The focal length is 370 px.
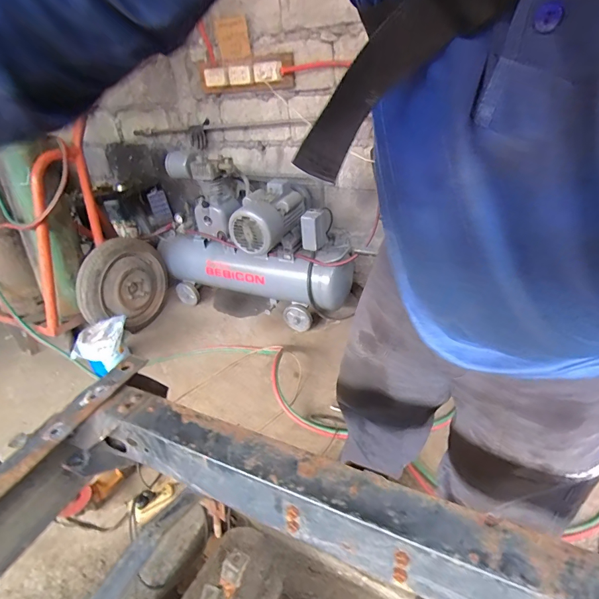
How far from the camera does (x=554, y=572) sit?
33.1 cm

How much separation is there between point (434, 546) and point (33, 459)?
0.480 m

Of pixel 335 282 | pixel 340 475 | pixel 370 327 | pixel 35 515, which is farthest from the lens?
pixel 335 282

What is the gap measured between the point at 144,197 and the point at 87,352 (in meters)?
1.299

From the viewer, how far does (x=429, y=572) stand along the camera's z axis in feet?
1.184

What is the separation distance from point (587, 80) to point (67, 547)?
1442 millimetres

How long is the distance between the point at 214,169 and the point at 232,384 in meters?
1.076

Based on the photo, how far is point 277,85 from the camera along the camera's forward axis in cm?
185.6

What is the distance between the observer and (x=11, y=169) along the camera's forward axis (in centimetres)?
166.6

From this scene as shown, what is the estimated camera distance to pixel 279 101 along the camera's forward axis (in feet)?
6.263

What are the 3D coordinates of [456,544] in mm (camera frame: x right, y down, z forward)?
(149, 232, 353)

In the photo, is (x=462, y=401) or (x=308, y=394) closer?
(x=462, y=401)

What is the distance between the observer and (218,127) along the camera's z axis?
7.348 ft

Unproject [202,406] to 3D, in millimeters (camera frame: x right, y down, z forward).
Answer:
(-385, 424, 1479)

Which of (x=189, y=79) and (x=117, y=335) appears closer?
(x=117, y=335)

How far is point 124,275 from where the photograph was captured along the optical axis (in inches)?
74.95

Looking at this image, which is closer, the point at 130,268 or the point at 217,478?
the point at 217,478

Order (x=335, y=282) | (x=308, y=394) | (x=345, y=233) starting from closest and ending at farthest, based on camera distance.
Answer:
(x=308, y=394)
(x=335, y=282)
(x=345, y=233)

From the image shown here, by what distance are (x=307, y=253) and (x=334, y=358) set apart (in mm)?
516

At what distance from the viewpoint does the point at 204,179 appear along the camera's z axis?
1.931 m

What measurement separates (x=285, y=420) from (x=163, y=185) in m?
1.950

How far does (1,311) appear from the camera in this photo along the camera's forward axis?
1.807 meters

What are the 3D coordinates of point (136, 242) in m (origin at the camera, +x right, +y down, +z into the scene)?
(-0.890, -0.309, 2.033)
